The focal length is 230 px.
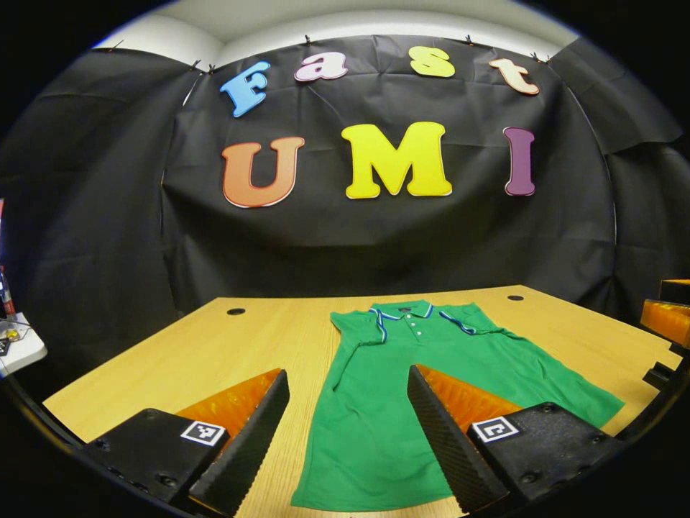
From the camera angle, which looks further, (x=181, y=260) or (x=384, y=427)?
(x=181, y=260)

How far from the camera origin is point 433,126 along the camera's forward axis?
0.639m

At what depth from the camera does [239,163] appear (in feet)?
2.301

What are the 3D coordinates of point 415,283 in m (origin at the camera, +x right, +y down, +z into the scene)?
(0.239, 0.095, 0.748)

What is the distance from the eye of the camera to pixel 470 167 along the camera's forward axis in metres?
0.649

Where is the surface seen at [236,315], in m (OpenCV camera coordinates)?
(-0.302, 0.177, 0.572)

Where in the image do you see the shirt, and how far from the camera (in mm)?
(389, 393), 269 mm

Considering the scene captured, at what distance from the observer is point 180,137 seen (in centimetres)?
67.2

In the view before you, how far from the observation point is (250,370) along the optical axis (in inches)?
12.56

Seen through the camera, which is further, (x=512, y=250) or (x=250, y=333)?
(x=512, y=250)

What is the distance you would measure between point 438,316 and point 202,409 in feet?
1.780

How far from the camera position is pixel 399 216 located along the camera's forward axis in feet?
2.325

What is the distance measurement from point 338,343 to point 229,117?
0.986 metres

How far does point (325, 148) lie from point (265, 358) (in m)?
0.722

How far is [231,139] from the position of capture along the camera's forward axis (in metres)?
0.691

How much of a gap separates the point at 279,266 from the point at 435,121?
2.638ft

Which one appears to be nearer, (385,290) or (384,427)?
(384,427)

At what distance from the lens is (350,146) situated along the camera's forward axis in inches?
27.32
